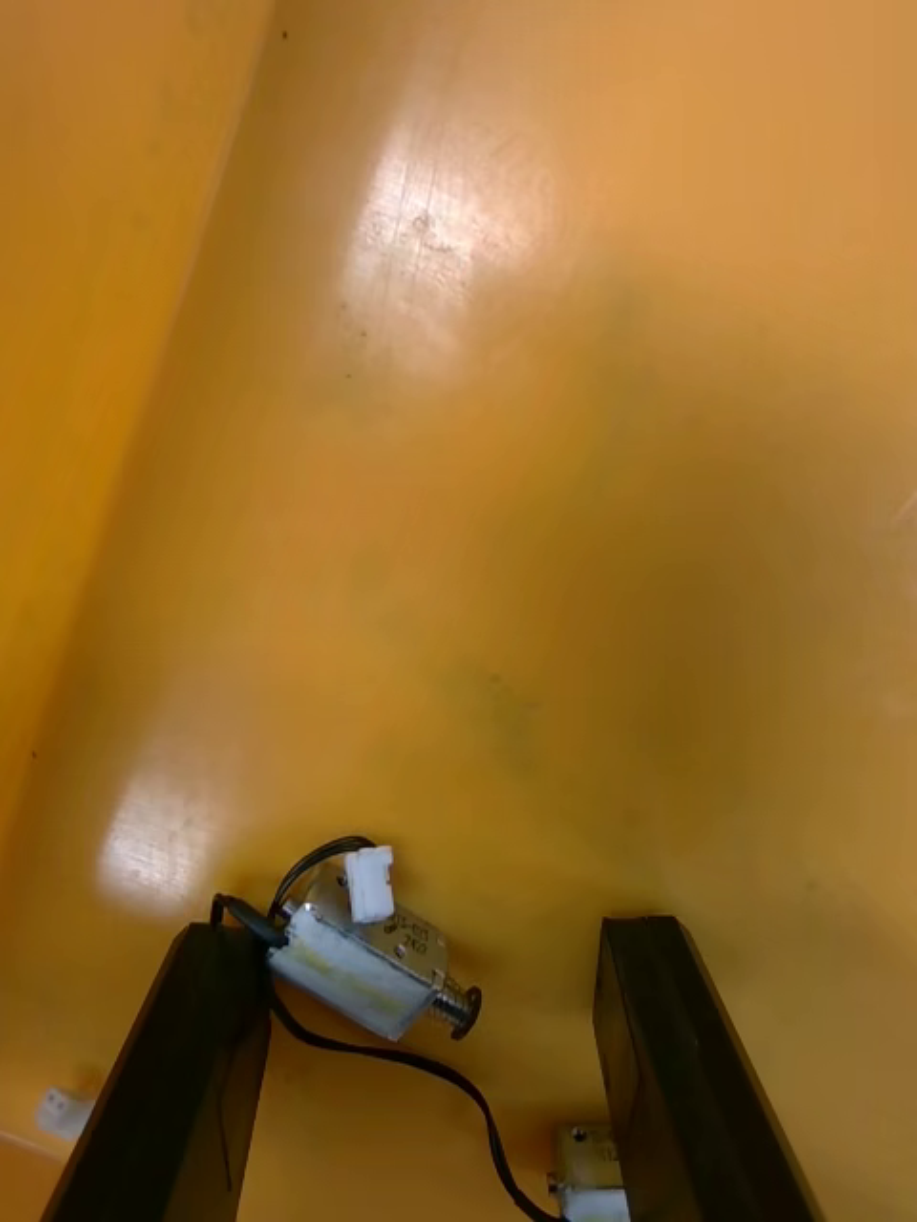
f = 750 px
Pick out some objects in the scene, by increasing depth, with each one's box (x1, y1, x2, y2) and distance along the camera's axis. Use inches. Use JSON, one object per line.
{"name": "metal solenoid", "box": [269, 848, 481, 1041], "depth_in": 3.6}
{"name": "white plastic connector", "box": [344, 846, 395, 924], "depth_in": 3.6}
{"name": "white plastic connector", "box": [34, 1086, 94, 1140], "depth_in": 4.5}

